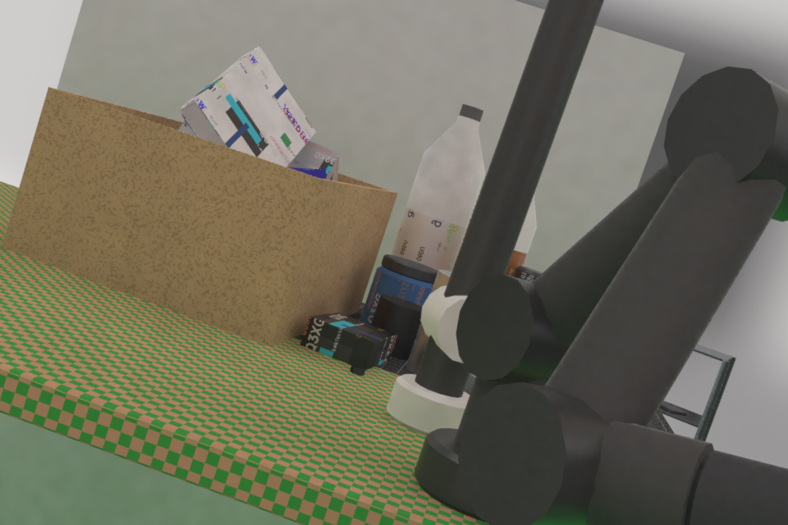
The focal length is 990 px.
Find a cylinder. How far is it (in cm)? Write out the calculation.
Position in the image: (398, 322)
Edges: (373, 320), (416, 334)
Span in the image = √((416 - 373)² + (334 - 320)²) = 45 px
Real span ≈ 5.2 cm
Distance from the camera = focal length · real span / span in the image = 990 · 5.2 / 45 = 114.4 cm
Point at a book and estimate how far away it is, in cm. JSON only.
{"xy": [250, 111], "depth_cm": 113.2}
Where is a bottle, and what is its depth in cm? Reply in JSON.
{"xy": [443, 195], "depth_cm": 130.3}
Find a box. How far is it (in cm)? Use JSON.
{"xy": [348, 340], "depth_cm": 99.9}
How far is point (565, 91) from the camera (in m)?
0.815
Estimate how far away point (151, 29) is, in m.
1.730
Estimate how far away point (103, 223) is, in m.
0.987
